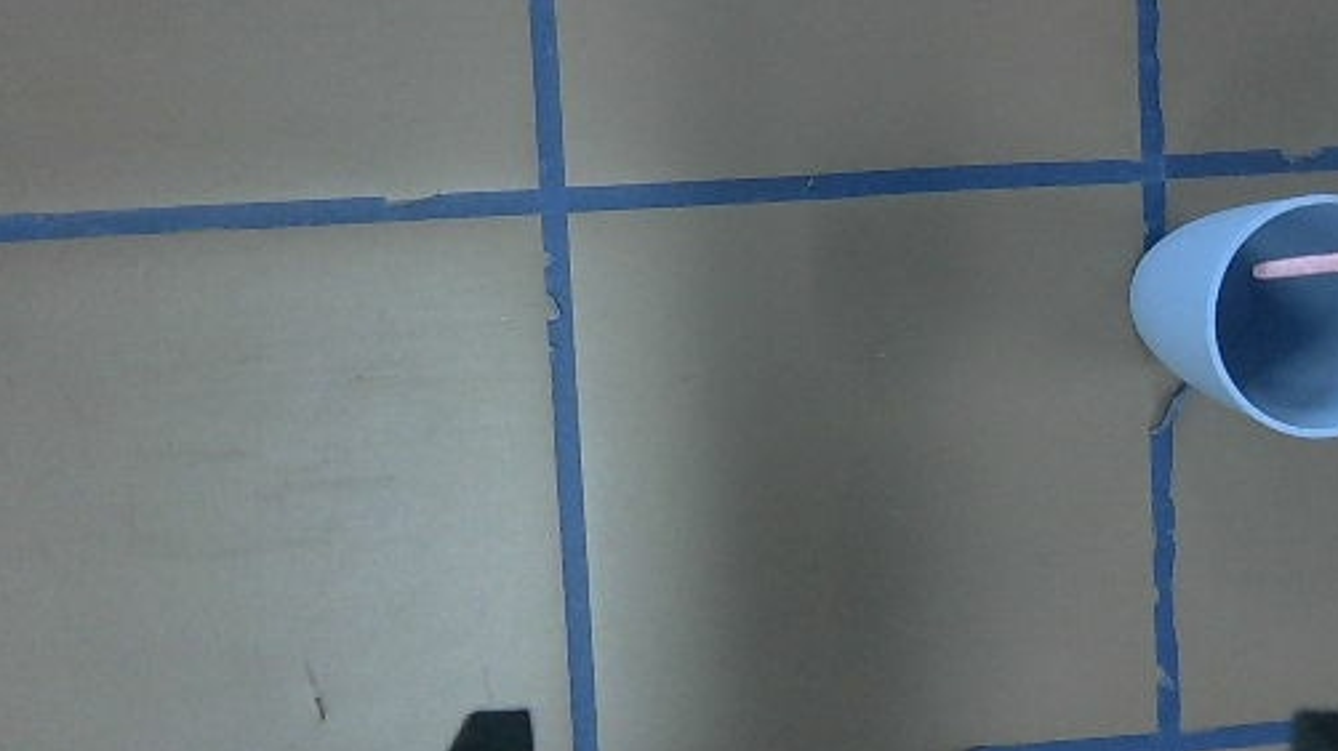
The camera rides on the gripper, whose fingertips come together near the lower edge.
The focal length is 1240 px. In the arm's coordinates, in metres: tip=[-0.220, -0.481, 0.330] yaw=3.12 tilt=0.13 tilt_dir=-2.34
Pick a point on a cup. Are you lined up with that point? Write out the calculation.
Cup: at (1312, 358)
Where the gripper would land: (770, 430)
Error right in the image: about 0.198 m
Error up in the image: about 0.025 m
Image right, in the arm's axes = (cos(yaw), sin(yaw)) = (cos(3.12), sin(3.12)) = (-1.000, 0.022)
Image up, in the arm's axes = (-sin(yaw), cos(yaw)) = (-0.022, -1.000)
Move = error right * image right + error up * image up = 0.198 * (-1.000, 0.022) + 0.025 * (-0.022, -1.000) = (-0.199, -0.021) m
Target = tip + move = (-0.220, -0.481) + (-0.199, -0.021) = (-0.419, -0.502) m
Length of the move = sqrt((-0.199)^2 + (-0.021)^2) = 0.200 m
Lined up (within 0.02 m)? 0.200 >= 0.02, so no
